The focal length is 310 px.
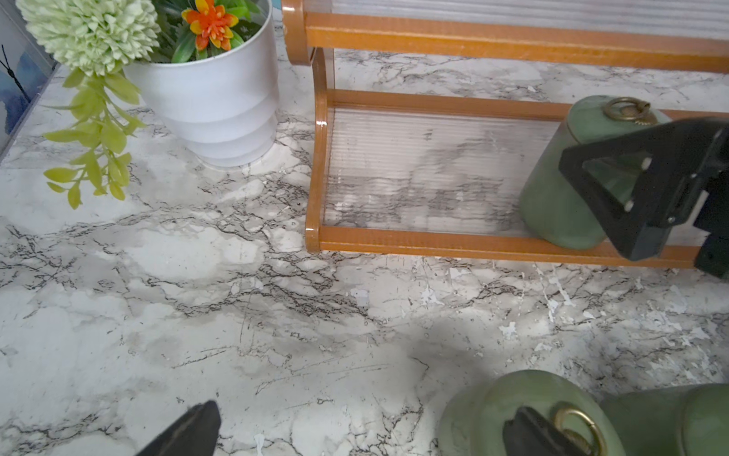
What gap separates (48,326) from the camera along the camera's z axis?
0.756 feet

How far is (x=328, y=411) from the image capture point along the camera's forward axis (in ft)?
0.70

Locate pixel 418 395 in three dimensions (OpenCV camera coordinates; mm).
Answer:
(40, 117, 223)

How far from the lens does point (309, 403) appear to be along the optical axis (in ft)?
0.71

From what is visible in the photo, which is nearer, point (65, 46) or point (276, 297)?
point (65, 46)

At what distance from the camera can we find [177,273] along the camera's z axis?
0.843ft

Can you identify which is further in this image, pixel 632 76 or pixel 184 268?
pixel 632 76

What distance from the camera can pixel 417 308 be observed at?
10.05 inches

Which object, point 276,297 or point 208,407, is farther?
point 276,297

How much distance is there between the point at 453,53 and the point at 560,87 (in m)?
0.33

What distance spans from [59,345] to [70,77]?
0.18 m

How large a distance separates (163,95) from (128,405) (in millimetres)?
210

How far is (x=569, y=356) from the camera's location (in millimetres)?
245

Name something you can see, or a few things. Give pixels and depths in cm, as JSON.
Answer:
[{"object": "canister", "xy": [556, 188], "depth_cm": 23.7}, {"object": "shelf", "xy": [485, 36], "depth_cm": 16.0}]

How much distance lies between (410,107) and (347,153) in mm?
94

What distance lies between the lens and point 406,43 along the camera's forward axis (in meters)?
0.16

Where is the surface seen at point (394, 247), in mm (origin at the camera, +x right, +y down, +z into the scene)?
(25, 16, 255)

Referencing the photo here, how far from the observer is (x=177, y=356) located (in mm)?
225
